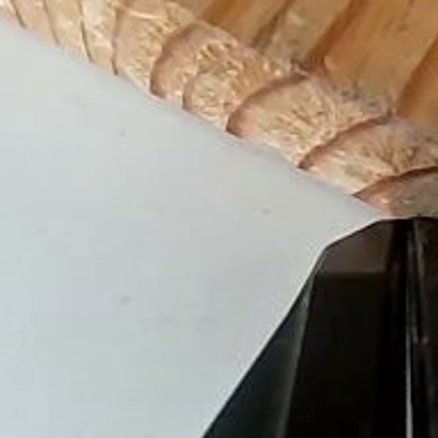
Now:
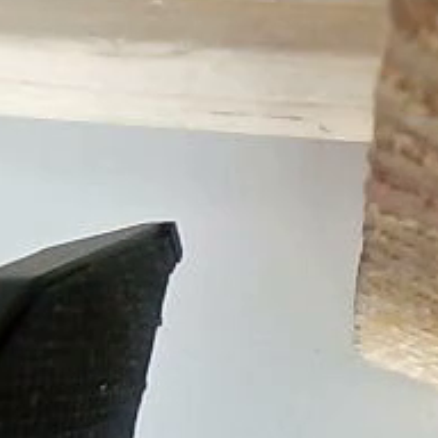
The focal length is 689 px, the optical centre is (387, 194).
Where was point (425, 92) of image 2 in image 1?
moved
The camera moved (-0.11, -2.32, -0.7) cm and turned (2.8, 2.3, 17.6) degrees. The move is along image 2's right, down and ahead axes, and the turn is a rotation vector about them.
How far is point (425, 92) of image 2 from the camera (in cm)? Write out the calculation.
Match in image 1: it moved, so can't triangulate
Estimated depth ≈ 6.0 cm
